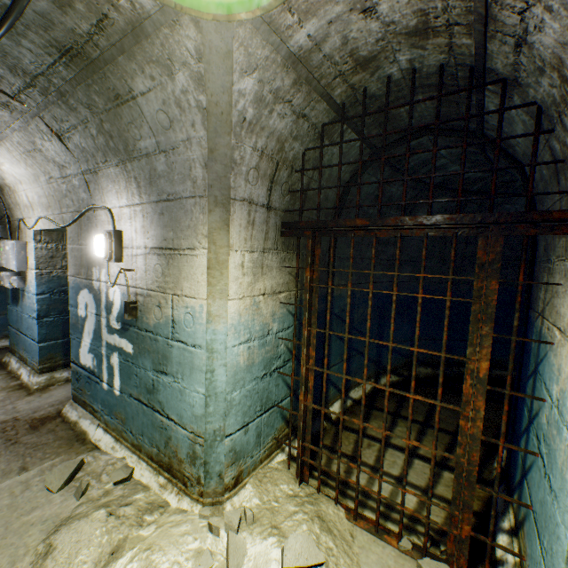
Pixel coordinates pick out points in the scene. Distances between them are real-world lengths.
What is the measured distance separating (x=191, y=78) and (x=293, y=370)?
2.06 meters

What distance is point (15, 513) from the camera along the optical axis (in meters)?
2.03

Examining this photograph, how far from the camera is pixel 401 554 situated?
6.09 ft

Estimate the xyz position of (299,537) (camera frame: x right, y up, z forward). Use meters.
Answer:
(0.09, -1.52, 1.70)

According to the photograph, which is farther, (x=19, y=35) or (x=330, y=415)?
(x=330, y=415)

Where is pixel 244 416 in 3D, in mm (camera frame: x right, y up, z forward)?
(-297, -998, 2137)

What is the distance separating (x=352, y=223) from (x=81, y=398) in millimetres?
3380

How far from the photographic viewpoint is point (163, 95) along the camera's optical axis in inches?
64.1

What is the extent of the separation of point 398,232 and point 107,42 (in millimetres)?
1916

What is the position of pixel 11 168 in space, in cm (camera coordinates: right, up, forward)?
(-312, 133, 325)

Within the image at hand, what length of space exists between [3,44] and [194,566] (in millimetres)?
3178

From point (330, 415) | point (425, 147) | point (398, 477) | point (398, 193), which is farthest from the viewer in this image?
point (398, 193)

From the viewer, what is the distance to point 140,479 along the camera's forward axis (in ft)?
7.59

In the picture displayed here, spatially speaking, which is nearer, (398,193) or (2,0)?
(2,0)

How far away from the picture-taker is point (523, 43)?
3.96 feet

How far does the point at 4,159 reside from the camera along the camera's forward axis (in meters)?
3.14

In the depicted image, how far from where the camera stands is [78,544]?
68.4 inches

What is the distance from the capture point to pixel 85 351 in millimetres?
2984

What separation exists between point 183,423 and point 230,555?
0.82 meters

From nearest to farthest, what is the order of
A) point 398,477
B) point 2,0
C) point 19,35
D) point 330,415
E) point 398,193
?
point 2,0 → point 19,35 → point 398,477 → point 330,415 → point 398,193

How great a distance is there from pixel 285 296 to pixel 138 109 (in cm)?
167

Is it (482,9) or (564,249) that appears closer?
(482,9)

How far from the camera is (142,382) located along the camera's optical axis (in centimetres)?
238
